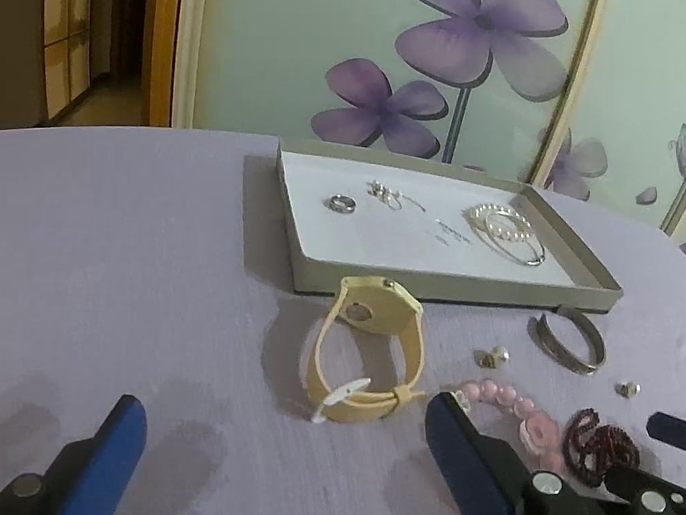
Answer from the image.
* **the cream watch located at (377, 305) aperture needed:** 58 millimetres.
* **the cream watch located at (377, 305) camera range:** 217 millimetres.
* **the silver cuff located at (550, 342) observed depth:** 249 millimetres.
